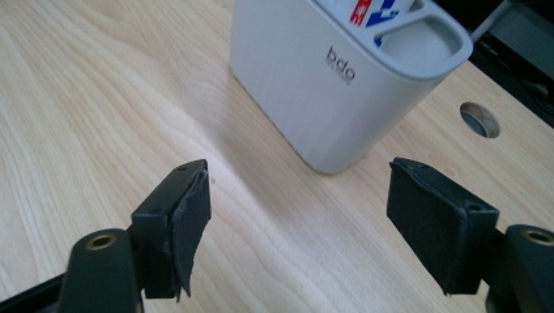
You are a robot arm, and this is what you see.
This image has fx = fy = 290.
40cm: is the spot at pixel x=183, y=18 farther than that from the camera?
Nope

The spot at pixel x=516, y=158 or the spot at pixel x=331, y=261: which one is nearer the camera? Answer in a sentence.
The closer one is the spot at pixel x=331, y=261.

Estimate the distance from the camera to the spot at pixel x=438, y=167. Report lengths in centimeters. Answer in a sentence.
I'd say 26.2cm.

